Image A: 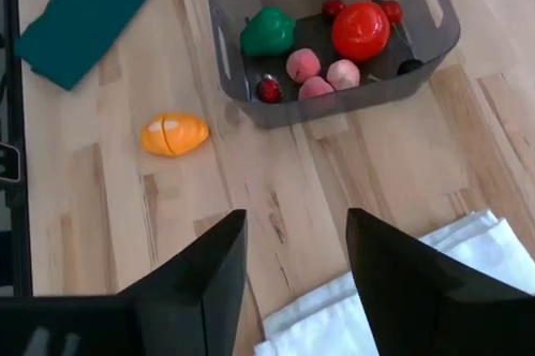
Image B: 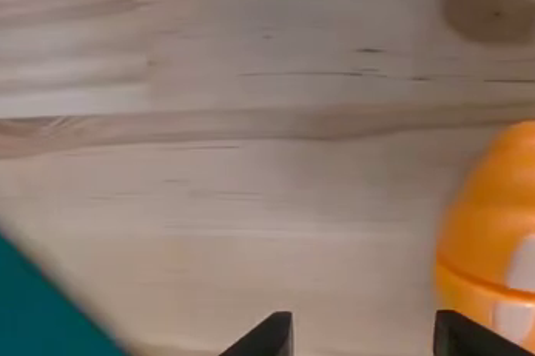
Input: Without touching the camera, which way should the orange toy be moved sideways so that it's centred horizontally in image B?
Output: left
